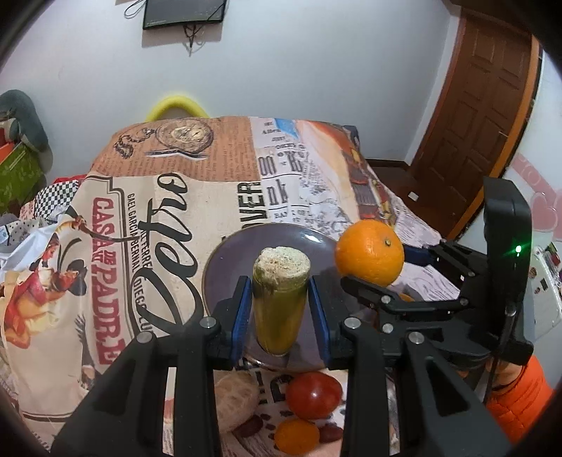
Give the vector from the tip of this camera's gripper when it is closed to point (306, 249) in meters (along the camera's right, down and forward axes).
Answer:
(0.033, -0.005, 0.149)

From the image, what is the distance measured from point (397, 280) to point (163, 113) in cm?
121.8

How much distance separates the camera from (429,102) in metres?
1.43

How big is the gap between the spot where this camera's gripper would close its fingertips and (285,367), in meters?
0.09

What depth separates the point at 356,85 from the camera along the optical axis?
1.19m

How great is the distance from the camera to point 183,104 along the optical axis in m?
0.93

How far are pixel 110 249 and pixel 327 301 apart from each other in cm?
28.6

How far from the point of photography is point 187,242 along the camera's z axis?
26.5 cm

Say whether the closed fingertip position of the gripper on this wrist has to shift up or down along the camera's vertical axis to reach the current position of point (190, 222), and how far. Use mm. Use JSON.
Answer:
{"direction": "up", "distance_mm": 41}

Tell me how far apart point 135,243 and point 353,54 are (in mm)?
1510

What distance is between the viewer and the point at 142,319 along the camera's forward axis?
173 mm

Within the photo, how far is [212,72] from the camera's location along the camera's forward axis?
0.88 meters

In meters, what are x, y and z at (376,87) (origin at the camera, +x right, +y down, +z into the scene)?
(0.691, -1.020, 1.236)

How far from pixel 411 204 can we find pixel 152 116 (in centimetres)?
191.5

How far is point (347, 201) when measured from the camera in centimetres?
36.9

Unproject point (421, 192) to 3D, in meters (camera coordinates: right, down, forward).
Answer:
(1.320, -0.322, 1.723)

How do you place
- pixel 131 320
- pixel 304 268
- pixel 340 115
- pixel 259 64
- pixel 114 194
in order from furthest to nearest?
pixel 340 115 → pixel 259 64 → pixel 114 194 → pixel 131 320 → pixel 304 268

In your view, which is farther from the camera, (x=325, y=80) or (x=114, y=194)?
(x=325, y=80)

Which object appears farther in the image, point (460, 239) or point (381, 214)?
point (460, 239)

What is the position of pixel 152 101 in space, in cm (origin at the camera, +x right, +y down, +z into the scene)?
(-68.5, -66.5, 85.2)

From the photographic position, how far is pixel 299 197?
14.20 inches

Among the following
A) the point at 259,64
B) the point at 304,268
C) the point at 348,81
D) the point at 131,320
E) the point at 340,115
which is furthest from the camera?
the point at 340,115

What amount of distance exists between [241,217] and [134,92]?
1.08 meters

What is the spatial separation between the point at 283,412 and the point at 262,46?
133.8 centimetres

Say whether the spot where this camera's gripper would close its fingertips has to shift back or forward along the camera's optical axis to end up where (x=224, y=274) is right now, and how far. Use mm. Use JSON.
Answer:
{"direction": "forward", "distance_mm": 97}

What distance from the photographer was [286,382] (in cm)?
16.6

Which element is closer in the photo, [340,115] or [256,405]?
[256,405]
